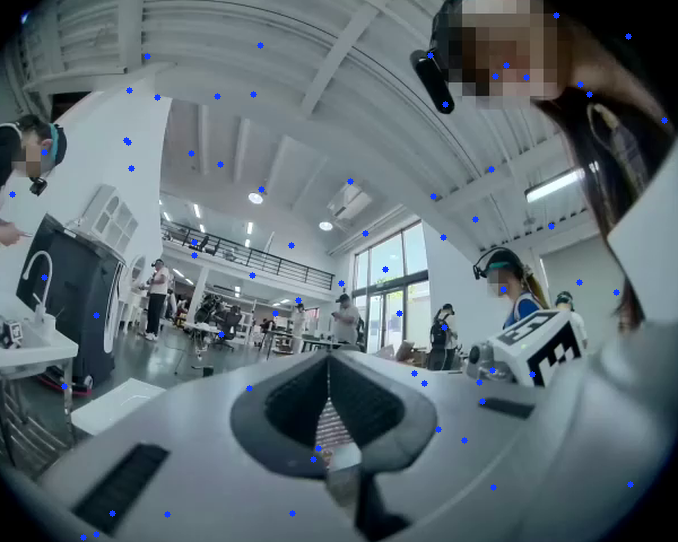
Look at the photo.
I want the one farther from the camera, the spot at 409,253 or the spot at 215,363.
The spot at 409,253

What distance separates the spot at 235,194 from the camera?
5.60 meters

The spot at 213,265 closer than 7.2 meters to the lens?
Yes

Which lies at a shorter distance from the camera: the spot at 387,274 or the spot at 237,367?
The spot at 237,367

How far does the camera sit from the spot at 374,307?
5.52 meters

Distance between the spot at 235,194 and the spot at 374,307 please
6.67 meters

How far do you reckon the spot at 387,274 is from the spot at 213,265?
5.87 meters

